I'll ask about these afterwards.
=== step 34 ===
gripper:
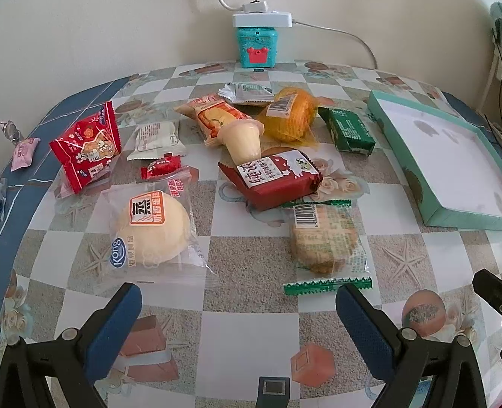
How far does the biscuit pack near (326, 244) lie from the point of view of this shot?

~0.153m.

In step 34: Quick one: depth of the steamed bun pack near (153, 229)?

~0.143m.

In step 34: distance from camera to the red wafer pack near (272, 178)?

~0.185m.

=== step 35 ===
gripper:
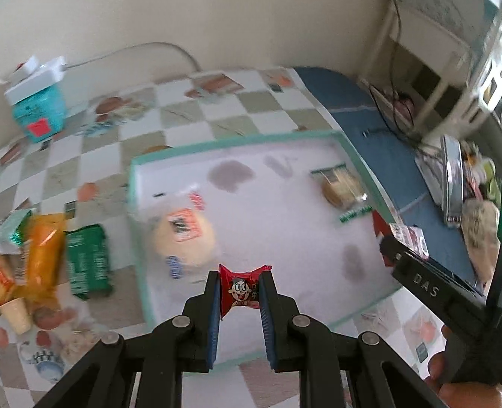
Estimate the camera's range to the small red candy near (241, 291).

~0.114m.

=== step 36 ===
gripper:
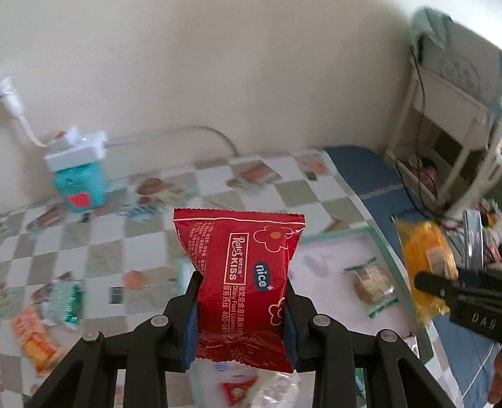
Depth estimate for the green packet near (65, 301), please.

~0.204m.

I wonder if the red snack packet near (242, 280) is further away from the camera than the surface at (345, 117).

No.

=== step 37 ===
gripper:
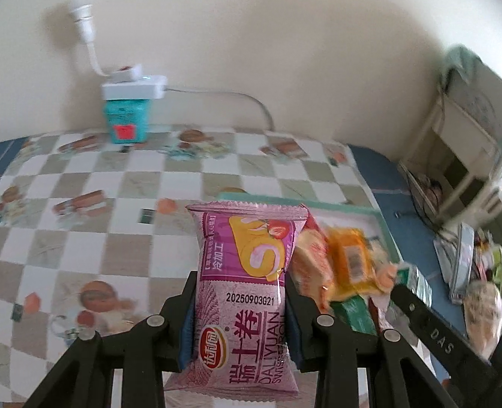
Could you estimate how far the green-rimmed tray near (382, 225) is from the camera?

~0.368m.

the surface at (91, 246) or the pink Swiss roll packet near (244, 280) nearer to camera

The pink Swiss roll packet near (244, 280).

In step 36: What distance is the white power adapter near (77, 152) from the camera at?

~0.276m.

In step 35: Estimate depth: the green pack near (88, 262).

~0.178m.

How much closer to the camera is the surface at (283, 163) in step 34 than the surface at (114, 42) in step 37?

0.092m.

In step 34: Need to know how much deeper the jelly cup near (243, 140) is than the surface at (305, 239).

~0.055m.

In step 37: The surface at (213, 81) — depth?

~0.406m.

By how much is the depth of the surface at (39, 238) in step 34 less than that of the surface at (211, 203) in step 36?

0.199m.

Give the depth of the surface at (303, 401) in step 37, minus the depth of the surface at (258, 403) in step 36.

0.026m.

